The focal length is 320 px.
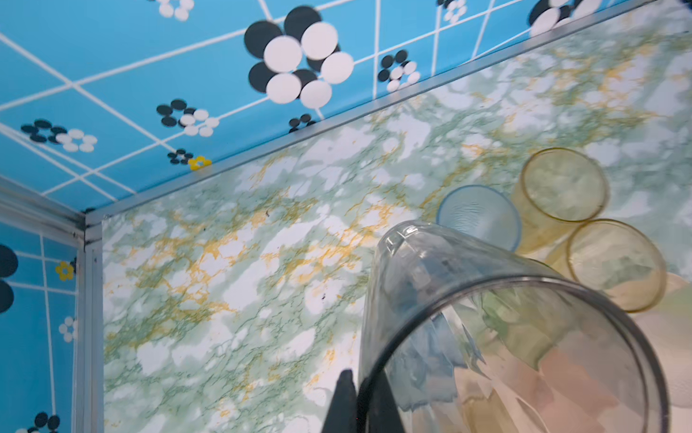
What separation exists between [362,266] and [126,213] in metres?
0.41

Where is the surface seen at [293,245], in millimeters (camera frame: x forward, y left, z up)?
(491, 78, -39)

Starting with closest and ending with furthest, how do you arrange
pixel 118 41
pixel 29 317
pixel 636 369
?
pixel 636 369 → pixel 118 41 → pixel 29 317

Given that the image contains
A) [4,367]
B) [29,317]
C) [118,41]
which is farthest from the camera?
[29,317]

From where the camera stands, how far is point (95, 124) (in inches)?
18.09

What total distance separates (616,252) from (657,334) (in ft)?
0.26

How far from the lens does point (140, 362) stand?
0.46m

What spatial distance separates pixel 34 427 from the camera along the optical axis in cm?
44.9

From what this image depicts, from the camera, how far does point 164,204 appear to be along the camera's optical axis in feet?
1.81

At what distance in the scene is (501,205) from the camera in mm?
326

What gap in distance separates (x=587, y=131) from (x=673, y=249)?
0.637 ft

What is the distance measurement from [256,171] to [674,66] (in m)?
0.73

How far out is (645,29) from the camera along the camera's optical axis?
0.54 metres

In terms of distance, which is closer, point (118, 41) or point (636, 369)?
point (636, 369)

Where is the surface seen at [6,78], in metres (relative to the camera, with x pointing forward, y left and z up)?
(0.379, 0.389, 0.148)

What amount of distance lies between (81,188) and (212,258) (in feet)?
0.84

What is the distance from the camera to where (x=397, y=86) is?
588 mm

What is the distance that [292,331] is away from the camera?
1.468ft

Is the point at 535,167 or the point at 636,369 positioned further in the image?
the point at 535,167

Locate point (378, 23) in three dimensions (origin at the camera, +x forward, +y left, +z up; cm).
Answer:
(47.3, -5.0, 27.5)

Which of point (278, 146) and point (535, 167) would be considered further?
point (278, 146)

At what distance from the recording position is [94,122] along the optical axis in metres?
0.46

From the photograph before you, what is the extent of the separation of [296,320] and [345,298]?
73 mm
